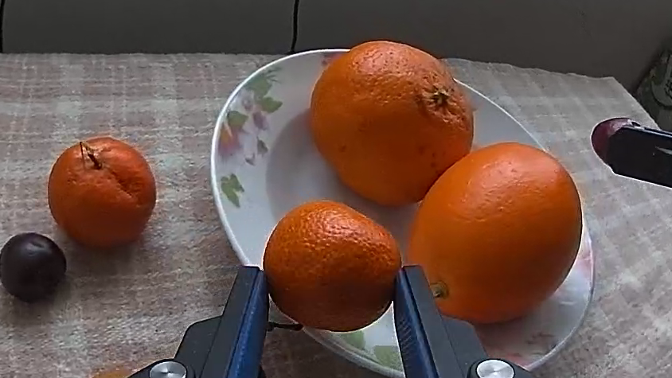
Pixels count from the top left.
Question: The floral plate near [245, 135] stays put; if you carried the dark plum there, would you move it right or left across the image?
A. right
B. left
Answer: A

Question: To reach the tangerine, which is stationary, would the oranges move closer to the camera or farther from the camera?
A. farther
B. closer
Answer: B

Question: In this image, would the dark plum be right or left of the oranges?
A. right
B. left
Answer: B

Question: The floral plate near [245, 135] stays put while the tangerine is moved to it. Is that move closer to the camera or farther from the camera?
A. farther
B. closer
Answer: A

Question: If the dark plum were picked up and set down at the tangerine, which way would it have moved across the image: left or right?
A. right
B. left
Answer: A

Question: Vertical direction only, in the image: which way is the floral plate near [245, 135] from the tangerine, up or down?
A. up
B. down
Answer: A

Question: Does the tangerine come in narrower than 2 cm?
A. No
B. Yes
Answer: A

